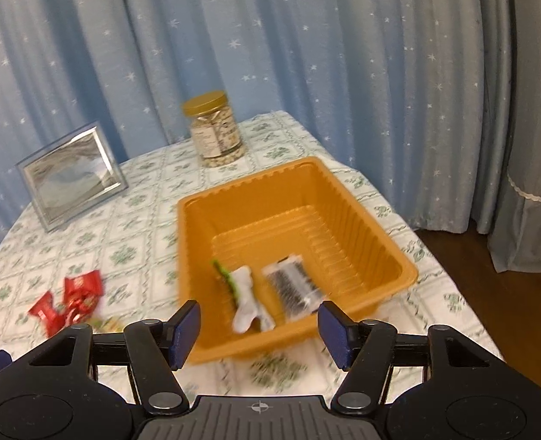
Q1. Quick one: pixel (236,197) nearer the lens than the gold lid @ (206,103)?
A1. Yes

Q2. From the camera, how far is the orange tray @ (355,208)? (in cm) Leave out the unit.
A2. 35.1

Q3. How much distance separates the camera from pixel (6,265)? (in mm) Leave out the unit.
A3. 546

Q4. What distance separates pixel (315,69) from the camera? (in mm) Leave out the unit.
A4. 909

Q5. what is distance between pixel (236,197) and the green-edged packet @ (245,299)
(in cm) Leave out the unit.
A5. 17.5

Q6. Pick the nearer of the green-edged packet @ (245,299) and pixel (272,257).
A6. green-edged packet @ (245,299)

